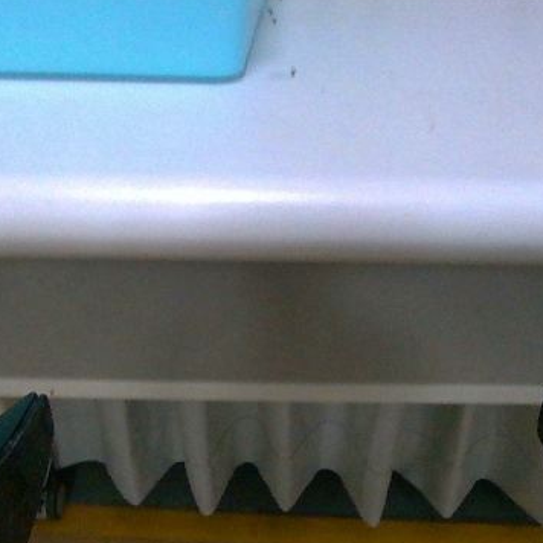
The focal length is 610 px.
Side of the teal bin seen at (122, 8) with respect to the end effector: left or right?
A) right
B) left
B) left
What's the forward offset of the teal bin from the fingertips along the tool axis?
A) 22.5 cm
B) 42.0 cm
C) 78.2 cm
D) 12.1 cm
A) 22.5 cm
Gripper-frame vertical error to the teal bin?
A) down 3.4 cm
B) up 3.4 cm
B) up 3.4 cm
